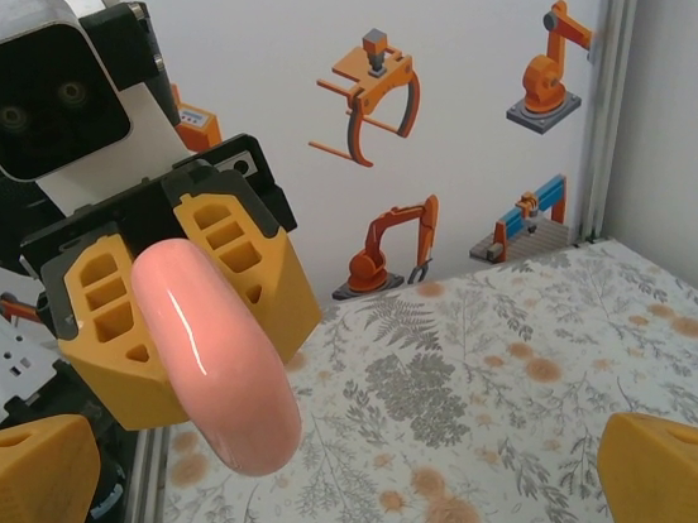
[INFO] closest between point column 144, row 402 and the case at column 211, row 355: The case at column 211, row 355.
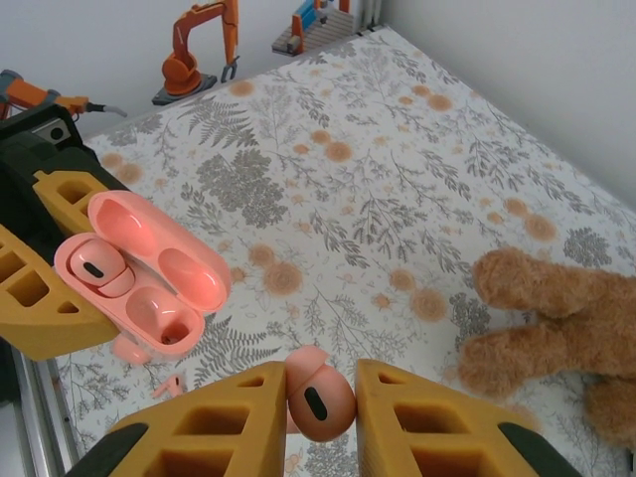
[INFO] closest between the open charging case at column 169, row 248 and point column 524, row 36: The open charging case at column 169, row 248.
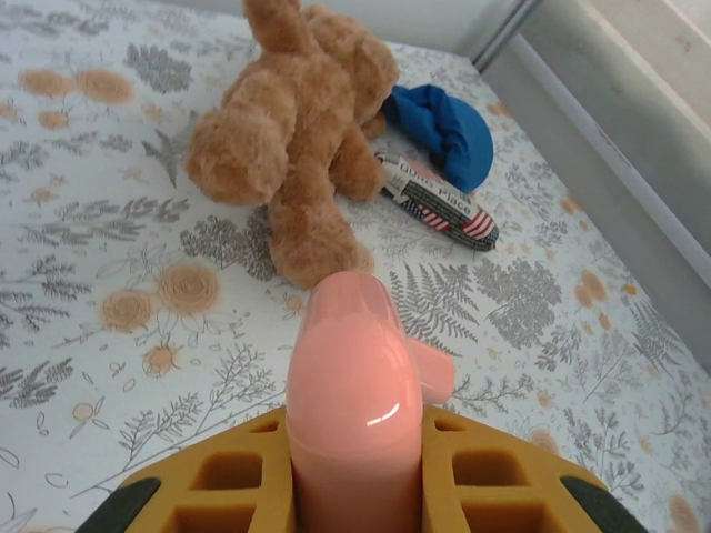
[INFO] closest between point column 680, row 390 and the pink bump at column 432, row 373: The pink bump at column 432, row 373.
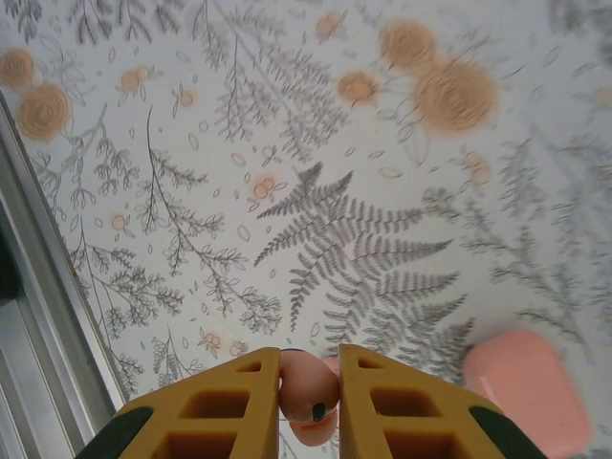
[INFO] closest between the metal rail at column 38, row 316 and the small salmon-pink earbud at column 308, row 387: The small salmon-pink earbud.
